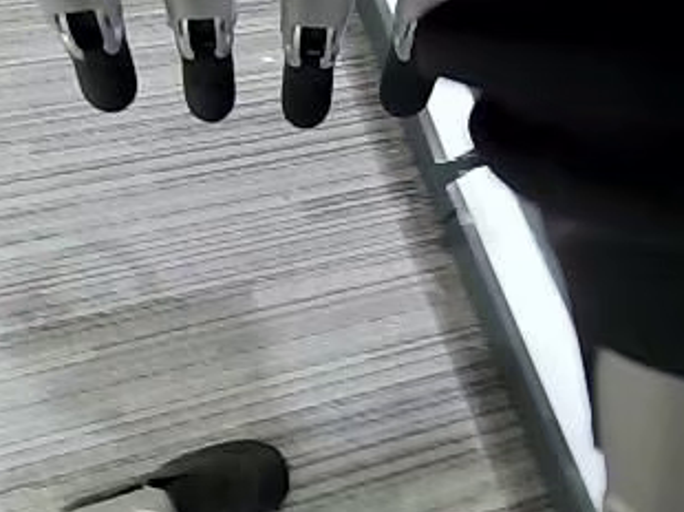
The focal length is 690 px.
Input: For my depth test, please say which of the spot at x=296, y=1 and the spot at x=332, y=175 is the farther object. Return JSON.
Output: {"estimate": "spot at x=332, y=175"}
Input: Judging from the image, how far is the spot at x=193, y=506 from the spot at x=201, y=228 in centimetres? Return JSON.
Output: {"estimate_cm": 24.1}
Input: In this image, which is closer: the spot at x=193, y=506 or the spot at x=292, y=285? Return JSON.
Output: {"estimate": "spot at x=193, y=506"}
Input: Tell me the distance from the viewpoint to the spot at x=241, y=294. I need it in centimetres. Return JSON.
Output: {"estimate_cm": 61.0}
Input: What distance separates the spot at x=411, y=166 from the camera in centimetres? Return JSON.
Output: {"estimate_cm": 68.7}
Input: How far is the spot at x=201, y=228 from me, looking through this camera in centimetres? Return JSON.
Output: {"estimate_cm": 62.5}
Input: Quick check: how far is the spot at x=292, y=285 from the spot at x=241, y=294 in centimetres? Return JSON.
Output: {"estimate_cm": 4.7}
